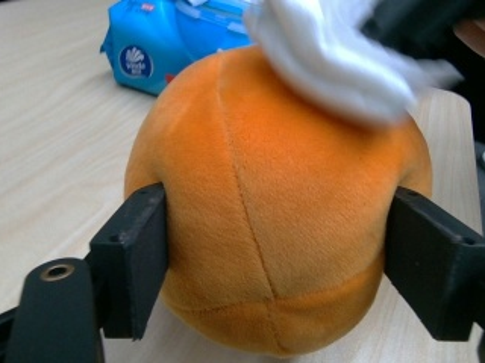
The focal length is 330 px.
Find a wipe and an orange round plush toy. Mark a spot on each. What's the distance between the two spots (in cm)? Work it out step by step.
Wipe: pixel (353, 76), depth: about 7.2 cm
Orange round plush toy: pixel (281, 176), depth: about 7.3 cm
Offset across the image: about 2.7 cm
Depth offset = 7.3 - 7.2 = 0.1 cm
Distance = sqrt(offset across the image^2 + depth offset^2) = sqrt(2.7^2 + 0.1^2) = 2.7 cm
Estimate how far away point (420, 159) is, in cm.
9.5
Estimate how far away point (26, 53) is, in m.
0.344
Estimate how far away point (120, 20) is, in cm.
27.2
